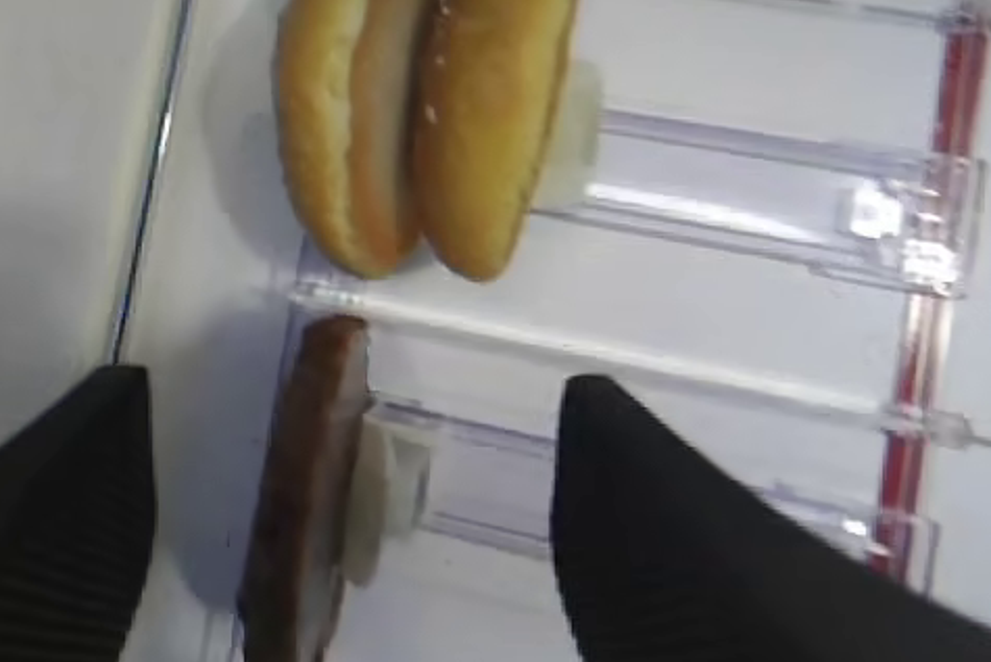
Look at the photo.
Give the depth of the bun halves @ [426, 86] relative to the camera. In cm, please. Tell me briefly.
Around 23.5 cm.
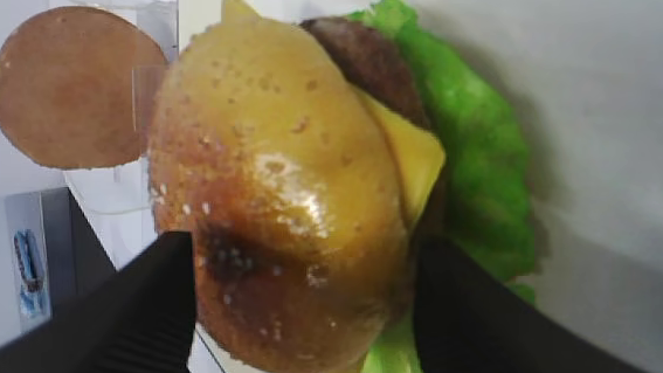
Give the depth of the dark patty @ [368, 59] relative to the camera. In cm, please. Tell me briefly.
Around 13.6 cm.
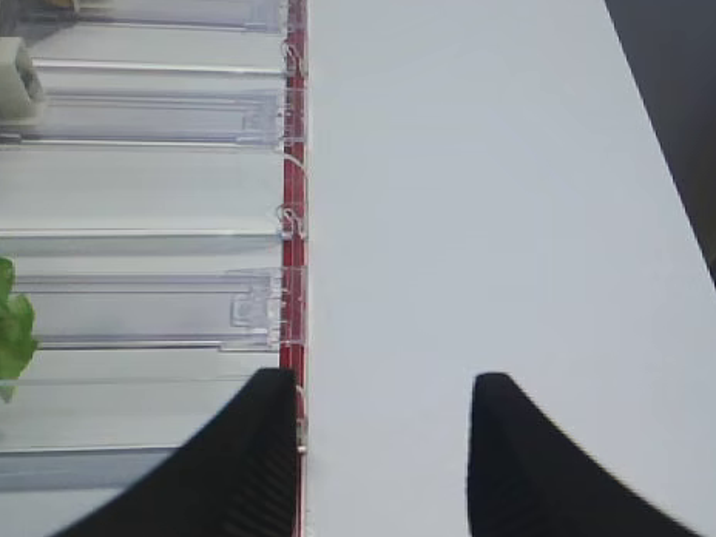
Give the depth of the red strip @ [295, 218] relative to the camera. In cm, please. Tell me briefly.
Around 36.4 cm.
